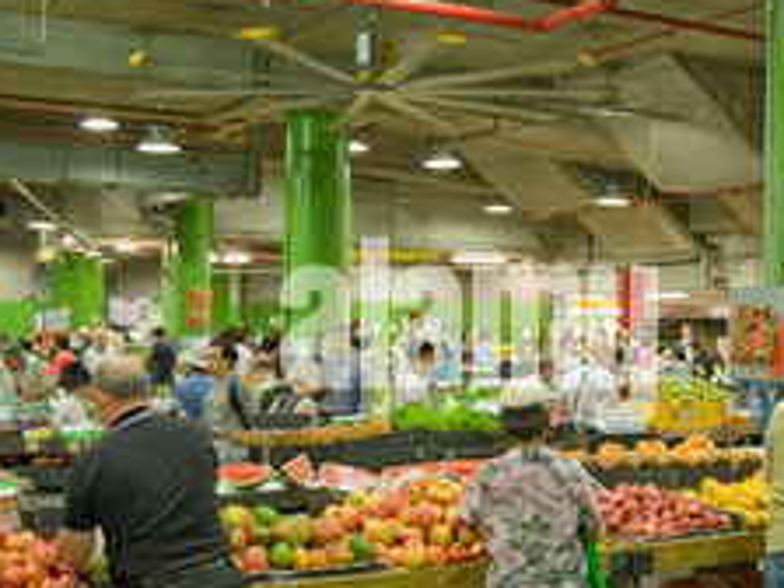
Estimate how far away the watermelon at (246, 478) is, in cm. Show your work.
Edges: (219, 479), (274, 475)
Actual size ≈ 24.0 cm
Size in the image = √((274 - 219)² + (479 - 475)²) = 55 px
Focal length ≈ 1170 px
Depth = focal length × actual size / size in the image = 1170 × 24.0 / 55 = 510.5 cm
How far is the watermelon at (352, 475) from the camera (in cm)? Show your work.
Edges: (320, 473), (378, 482)
Actual size ≈ 28.2 cm
Size in the image = √((378 - 320)² + (482 - 473)²) = 59 px
Depth = focal length × actual size / size in the image = 1170 × 28.2 / 59 = 559.2 cm
